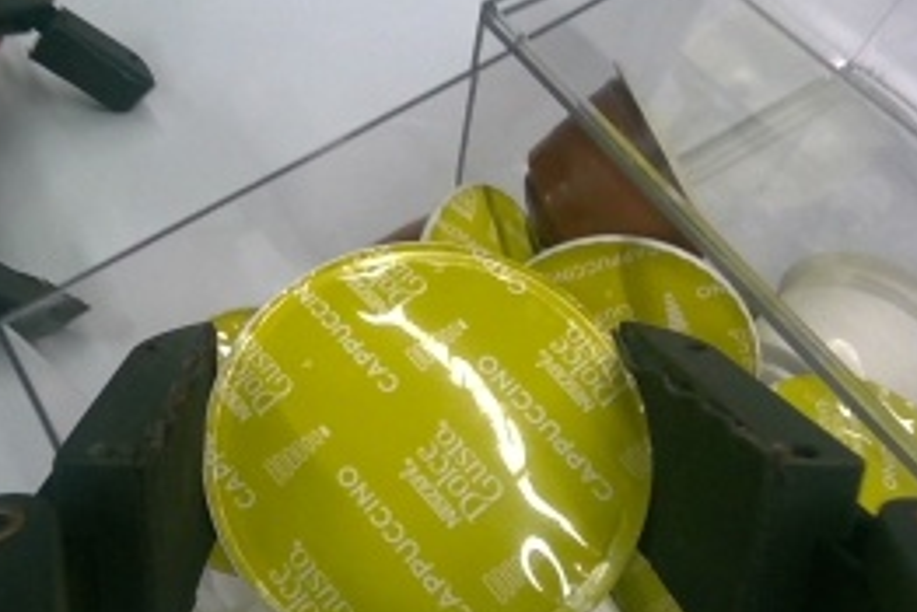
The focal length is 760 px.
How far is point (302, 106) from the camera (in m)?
0.292
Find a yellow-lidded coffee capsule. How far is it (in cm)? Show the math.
Position in the image: (428, 431)
Edges: (208, 458), (649, 458)
Size in the image = 649 − 208 = 441 px
True size ≈ 5.2 cm
Distance from the camera = focal length × true size / size in the image = 760 × 5.2 / 441 = 9.0 cm
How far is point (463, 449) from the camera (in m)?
0.088
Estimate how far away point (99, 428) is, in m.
0.074
